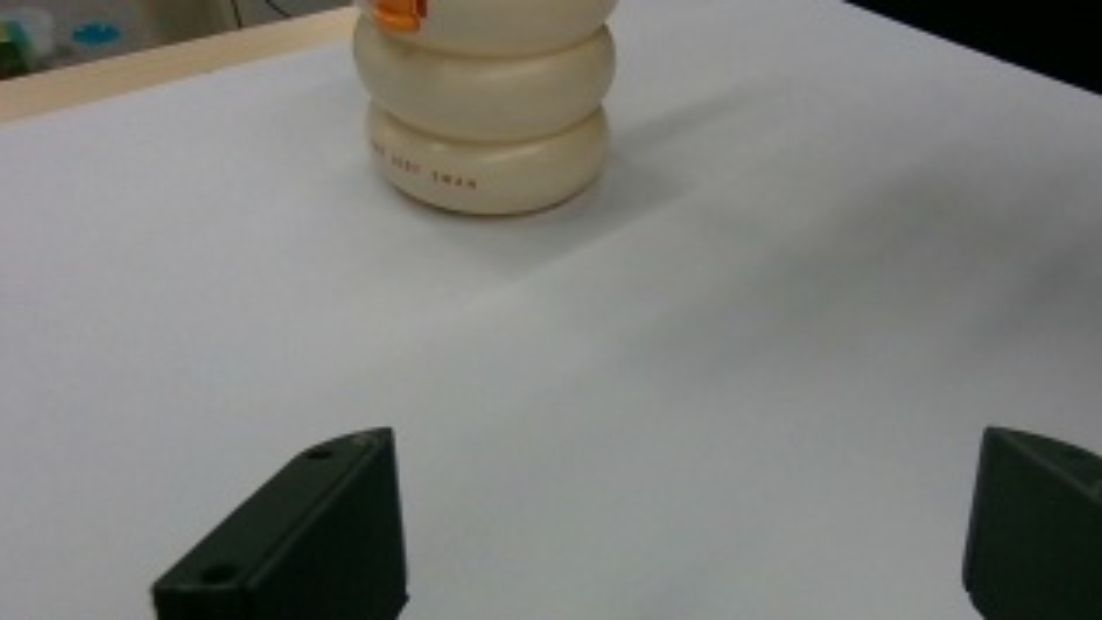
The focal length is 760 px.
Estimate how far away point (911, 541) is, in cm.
22.3
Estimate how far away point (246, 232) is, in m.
0.29
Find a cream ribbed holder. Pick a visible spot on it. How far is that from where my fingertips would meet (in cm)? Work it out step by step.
Where the fingertips would meet: pixel (691, 467), depth ≈ 11.4 cm
Cream ribbed holder: pixel (484, 68), depth ≈ 26.6 cm
Forward = object depth − fingertip depth = 26.6 − 11.4 = 15.2 cm
Right of the fingertips ≈ -5.9 cm
Down from the fingertips ≈ -13.0 cm
Straight-line distance = √(forward² + right² + down²) = √(15.2² + (-5.9)² + (-13.0)²) = 20.9 cm
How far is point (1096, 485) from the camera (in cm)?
8.1
